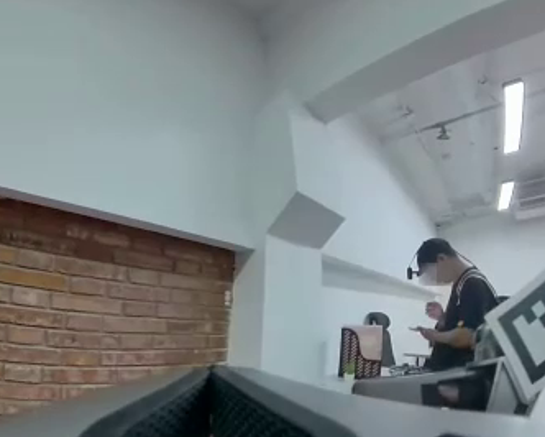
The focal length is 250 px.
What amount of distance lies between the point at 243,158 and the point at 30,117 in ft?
2.764

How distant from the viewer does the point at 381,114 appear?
2.565m

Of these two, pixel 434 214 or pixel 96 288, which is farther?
pixel 434 214

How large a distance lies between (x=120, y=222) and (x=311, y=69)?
116.9cm

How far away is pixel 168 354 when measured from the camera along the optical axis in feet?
2.531

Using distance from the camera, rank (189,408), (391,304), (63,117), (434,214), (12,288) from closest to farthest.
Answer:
1. (189,408)
2. (12,288)
3. (63,117)
4. (391,304)
5. (434,214)

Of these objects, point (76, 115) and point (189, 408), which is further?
point (76, 115)

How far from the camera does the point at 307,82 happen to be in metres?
1.229

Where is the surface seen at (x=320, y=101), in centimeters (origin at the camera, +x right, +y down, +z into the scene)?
(25.2, -57.5, 121.3)

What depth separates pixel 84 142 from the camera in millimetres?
599

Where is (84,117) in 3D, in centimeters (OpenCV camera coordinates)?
(-56.3, -34.0, 61.3)

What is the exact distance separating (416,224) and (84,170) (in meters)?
4.098

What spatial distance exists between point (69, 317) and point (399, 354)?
3.333m

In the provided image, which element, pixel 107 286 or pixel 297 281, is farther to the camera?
pixel 297 281

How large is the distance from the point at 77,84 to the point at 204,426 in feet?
3.153

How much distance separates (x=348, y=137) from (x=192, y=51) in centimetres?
158.4

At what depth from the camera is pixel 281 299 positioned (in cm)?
100.9

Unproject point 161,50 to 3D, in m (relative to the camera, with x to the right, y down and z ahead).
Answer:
(-0.434, -0.750, 0.911)

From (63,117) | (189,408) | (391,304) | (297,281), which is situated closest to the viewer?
(189,408)

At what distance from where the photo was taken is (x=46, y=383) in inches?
17.18

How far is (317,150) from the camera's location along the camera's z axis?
46.77 inches

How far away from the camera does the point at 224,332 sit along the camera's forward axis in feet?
3.227

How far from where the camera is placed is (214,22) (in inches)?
49.21
